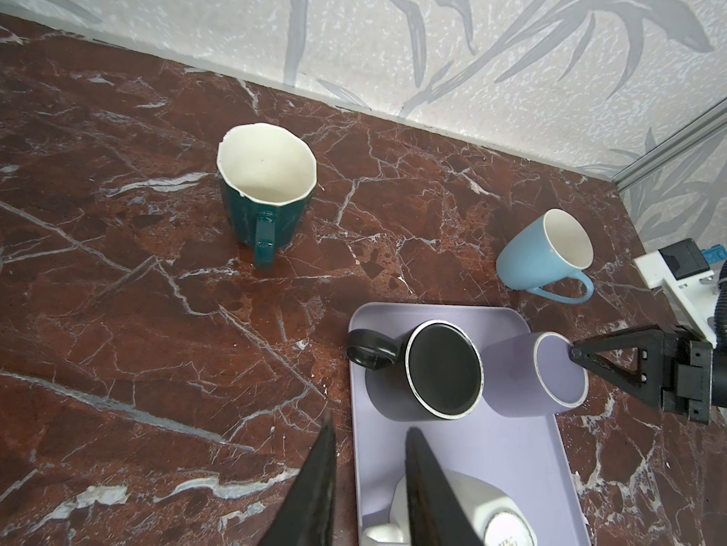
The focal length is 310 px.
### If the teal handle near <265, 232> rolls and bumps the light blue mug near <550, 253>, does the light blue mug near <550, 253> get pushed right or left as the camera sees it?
Right

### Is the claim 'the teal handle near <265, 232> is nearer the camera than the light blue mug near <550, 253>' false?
No

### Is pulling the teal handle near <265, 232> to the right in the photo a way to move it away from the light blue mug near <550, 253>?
No

